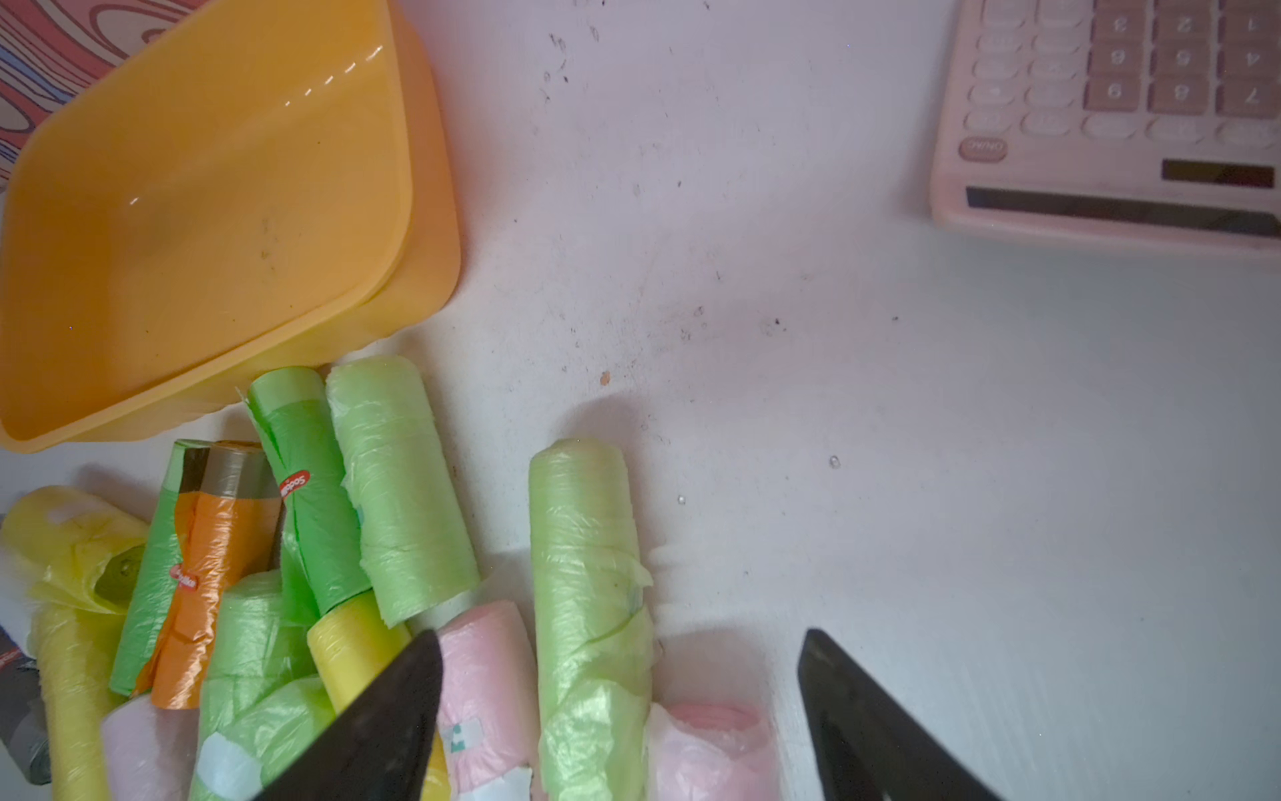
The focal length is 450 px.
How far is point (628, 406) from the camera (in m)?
0.255
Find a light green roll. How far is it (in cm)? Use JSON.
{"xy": [594, 627], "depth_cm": 20.2}
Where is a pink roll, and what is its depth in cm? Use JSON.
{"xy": [714, 760], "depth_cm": 18.3}
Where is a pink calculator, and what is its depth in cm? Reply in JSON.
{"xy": [1109, 126], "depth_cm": 18.9}
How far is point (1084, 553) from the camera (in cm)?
18.9
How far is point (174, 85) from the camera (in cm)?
33.5
